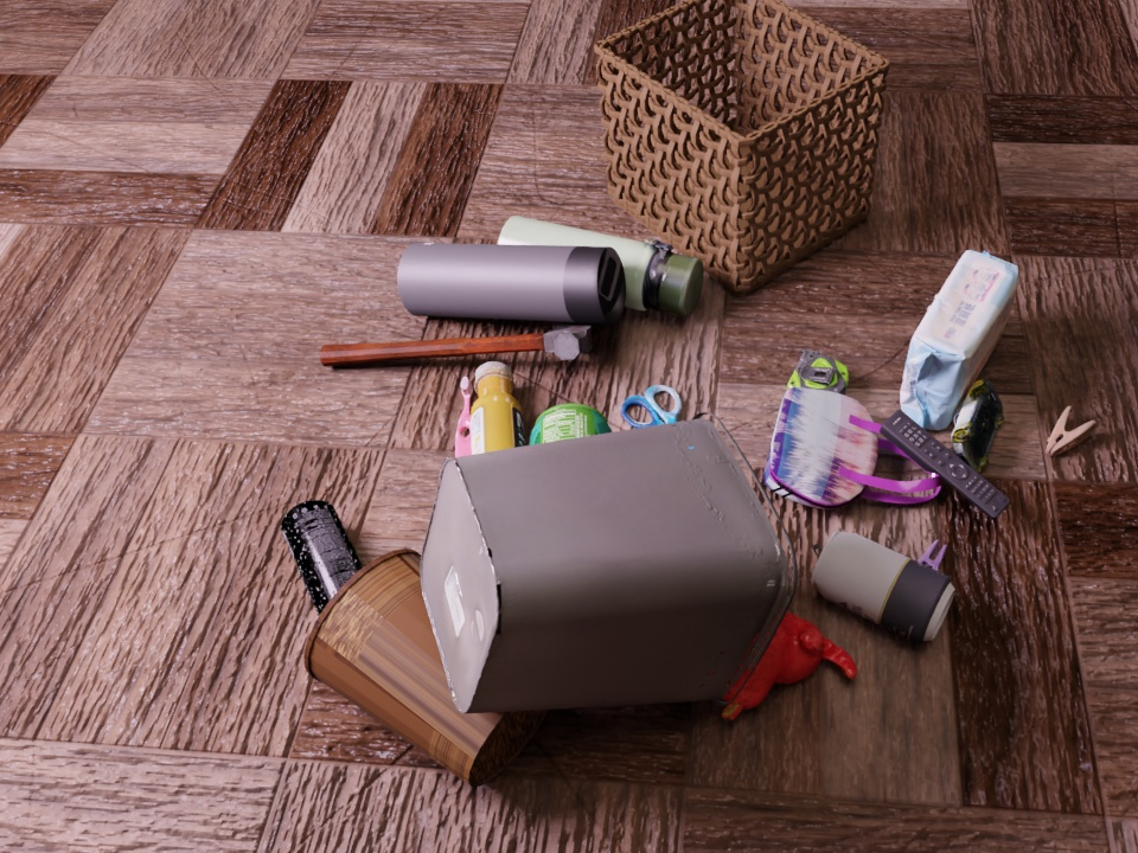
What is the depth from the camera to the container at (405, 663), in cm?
89.2
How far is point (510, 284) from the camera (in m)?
1.143
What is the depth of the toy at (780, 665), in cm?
92.9
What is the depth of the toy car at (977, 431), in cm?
108.6
